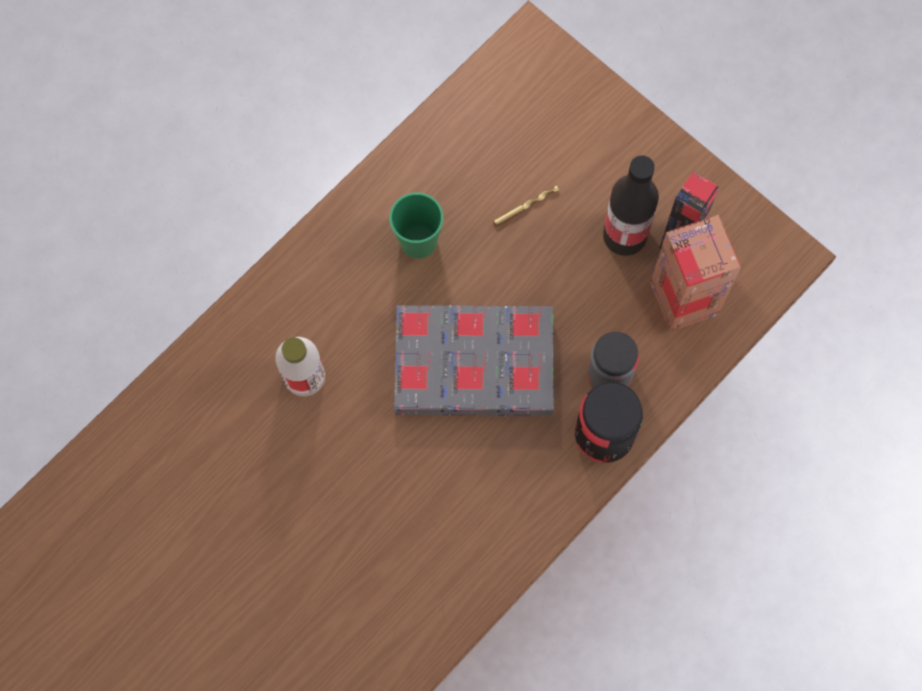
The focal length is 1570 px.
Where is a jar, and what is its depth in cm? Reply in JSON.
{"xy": [613, 359], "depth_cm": 195.8}
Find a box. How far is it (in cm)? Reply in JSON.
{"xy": [694, 273], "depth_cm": 188.7}
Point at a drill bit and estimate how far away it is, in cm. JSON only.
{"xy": [523, 206], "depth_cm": 211.1}
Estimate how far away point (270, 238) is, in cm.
277.2
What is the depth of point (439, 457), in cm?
202.1
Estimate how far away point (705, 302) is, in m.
1.987
